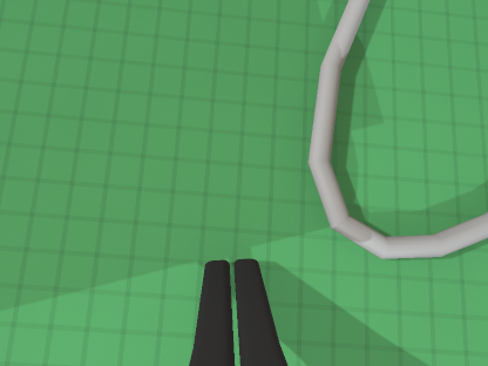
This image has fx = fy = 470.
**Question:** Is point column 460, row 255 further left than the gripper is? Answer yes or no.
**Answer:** no

